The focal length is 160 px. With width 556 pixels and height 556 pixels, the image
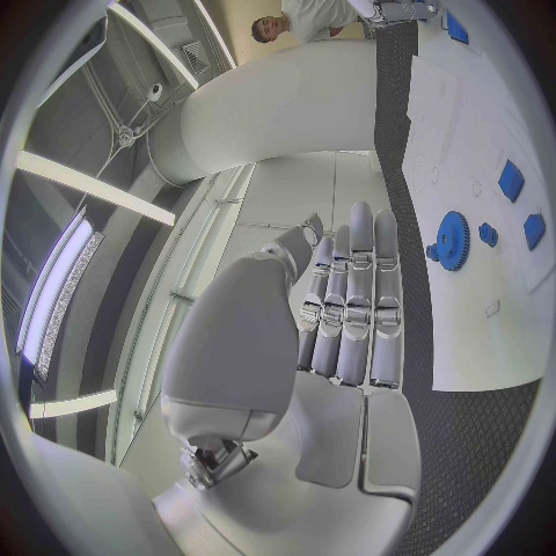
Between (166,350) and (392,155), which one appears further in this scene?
(166,350)

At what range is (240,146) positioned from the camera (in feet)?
3.994

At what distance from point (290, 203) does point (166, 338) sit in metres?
1.597

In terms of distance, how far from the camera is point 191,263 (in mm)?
1659

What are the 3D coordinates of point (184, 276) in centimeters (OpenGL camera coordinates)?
(-109.1, 2.6, -158.8)

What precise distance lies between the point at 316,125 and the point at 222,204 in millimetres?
1487

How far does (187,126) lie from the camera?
101.1 centimetres

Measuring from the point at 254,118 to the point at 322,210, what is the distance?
816mm

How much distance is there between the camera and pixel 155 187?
1412 millimetres

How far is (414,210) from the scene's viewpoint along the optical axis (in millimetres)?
240

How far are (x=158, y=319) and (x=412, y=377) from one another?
1.862 m

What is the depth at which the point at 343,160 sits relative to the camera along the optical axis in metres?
1.400

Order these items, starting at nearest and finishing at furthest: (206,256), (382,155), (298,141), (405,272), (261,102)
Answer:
(405,272) < (382,155) < (261,102) < (298,141) < (206,256)

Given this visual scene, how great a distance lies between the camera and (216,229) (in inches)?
71.40

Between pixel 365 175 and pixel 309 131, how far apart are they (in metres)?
0.653

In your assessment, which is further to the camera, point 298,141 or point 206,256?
point 206,256

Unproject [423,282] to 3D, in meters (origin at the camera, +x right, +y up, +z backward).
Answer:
(0.254, -0.004, -0.214)

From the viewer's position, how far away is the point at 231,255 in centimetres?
126.1

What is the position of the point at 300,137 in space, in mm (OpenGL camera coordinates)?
(158, 925, -1083)

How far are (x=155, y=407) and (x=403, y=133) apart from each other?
190.7cm

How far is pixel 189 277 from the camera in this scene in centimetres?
159.2

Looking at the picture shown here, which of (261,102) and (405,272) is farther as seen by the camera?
(261,102)

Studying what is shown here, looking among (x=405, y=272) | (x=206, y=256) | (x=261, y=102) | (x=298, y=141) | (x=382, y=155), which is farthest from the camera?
(x=206, y=256)
